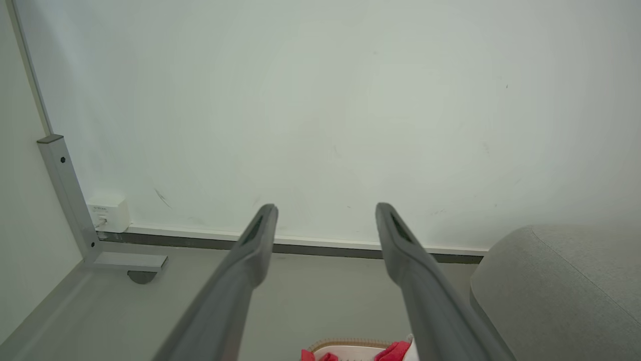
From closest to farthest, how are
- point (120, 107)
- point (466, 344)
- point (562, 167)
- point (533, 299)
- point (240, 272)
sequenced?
point (466, 344)
point (240, 272)
point (533, 299)
point (120, 107)
point (562, 167)

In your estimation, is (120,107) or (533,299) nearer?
(533,299)

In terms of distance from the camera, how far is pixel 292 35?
1.720ft

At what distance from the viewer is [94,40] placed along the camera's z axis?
497 mm

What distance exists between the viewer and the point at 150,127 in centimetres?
59.6

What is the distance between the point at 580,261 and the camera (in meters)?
0.443

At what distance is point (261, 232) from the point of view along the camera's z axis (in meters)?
0.090

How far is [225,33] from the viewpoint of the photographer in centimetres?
51.4

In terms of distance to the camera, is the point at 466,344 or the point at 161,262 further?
the point at 161,262

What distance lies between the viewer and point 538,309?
46.4 centimetres

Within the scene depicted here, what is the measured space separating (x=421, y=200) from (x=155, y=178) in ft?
2.557

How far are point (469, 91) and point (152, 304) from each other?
96.4cm

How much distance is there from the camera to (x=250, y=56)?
53.9 cm

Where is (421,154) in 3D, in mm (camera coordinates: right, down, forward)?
(282, -106, 683)

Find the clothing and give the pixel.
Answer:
(395, 350)

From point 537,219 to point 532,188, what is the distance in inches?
5.88

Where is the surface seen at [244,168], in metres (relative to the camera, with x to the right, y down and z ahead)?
(-0.210, -0.065, 0.667)

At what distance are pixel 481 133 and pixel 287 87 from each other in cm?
53.5
